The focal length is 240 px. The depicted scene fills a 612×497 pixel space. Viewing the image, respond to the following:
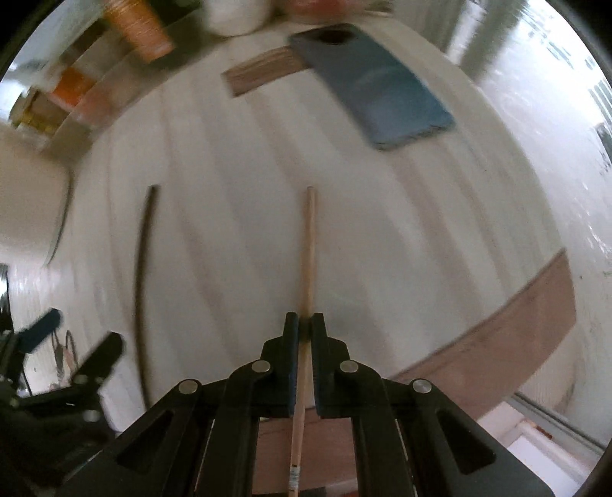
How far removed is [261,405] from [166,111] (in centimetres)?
25.3

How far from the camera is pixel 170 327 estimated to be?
14.8 centimetres

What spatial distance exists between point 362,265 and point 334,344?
0.185ft

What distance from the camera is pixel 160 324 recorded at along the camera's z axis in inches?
5.87

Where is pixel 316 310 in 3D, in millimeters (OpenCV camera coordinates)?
(6, 30, 136)

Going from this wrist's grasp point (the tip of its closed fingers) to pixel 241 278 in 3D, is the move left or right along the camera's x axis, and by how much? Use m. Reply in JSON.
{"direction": "left", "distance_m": 0.041}

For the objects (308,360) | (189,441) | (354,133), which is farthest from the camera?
(354,133)

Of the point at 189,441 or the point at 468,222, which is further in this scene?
the point at 468,222

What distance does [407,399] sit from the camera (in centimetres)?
6.3

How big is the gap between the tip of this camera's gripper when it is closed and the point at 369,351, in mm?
42

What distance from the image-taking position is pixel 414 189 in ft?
0.452

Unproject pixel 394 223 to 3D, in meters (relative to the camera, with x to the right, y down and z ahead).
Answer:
(0.055, -0.022, 0.137)

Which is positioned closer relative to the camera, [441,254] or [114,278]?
[441,254]

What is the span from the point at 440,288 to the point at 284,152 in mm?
136

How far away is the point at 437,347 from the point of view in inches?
4.92

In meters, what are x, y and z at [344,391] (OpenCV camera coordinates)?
(0.013, 0.045, 0.070)

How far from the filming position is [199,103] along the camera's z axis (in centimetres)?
16.5

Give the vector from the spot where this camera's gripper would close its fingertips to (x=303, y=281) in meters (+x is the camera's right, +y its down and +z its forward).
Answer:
(-0.002, -0.023, 0.007)

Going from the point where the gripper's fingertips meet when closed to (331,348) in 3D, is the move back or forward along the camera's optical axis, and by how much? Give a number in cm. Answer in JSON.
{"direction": "back", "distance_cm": 3.8}

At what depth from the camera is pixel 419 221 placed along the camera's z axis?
13.5cm

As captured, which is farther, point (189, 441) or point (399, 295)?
point (399, 295)

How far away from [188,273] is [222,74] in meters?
0.188

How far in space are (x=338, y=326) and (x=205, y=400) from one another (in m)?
0.088

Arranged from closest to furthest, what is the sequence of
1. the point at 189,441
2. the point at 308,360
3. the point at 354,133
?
the point at 189,441
the point at 308,360
the point at 354,133

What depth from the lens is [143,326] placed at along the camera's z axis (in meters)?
0.151

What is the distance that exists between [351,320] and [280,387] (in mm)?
71

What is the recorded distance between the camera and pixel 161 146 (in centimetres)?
16.6
